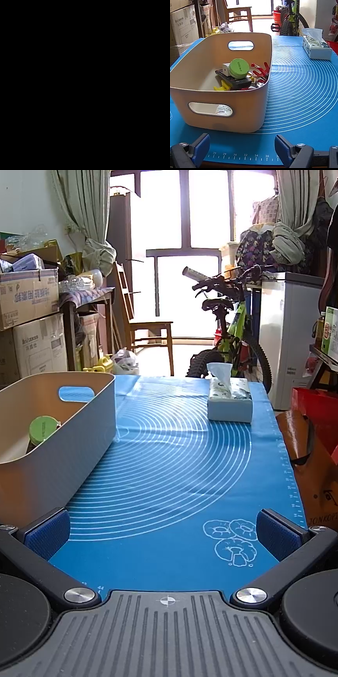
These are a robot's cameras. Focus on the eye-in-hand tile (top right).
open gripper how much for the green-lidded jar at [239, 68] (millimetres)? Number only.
48

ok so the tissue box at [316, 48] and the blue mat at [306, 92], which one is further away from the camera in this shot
tissue box

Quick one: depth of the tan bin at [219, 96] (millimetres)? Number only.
249

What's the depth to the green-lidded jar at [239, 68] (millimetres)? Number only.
371

